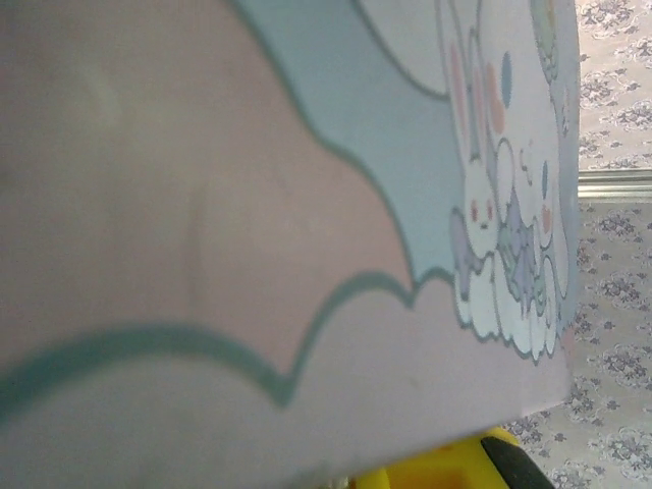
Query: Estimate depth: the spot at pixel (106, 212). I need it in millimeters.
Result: 38 mm
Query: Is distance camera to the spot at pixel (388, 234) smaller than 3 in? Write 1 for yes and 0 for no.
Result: 1
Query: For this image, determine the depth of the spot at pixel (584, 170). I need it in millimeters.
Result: 696 mm
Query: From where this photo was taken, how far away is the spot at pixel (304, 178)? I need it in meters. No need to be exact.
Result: 0.05 m
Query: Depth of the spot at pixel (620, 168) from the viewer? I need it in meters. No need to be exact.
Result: 0.67 m
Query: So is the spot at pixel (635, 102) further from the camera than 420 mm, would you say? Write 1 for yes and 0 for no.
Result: 1
